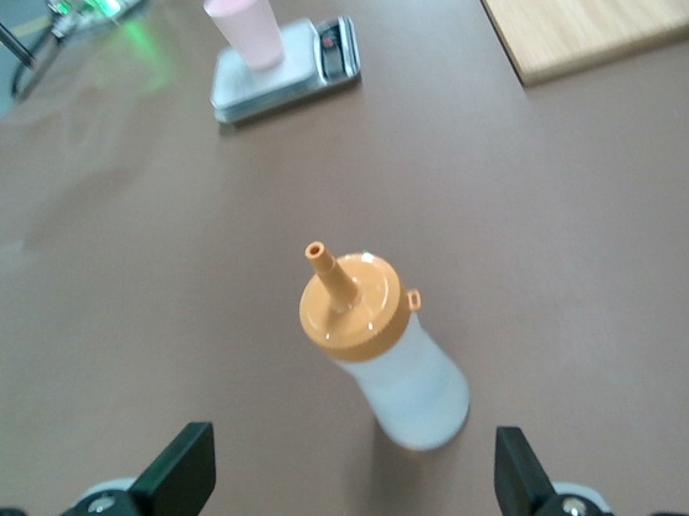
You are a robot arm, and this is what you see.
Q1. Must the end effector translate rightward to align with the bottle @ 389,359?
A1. yep

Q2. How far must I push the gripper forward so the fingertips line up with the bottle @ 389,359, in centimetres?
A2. 7.5

